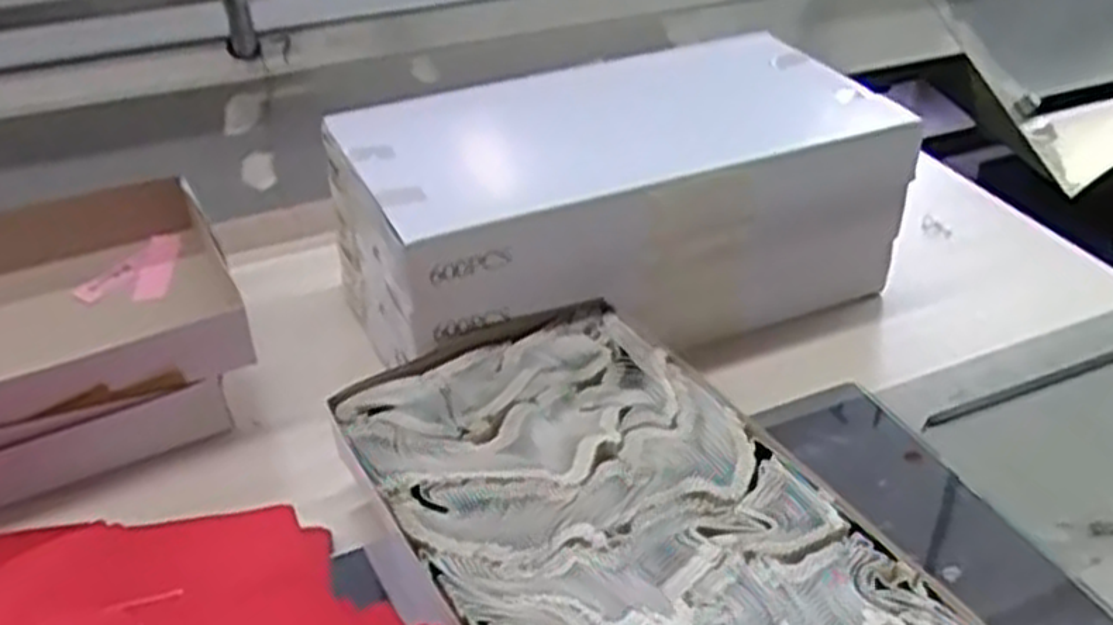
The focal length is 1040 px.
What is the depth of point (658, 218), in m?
0.578
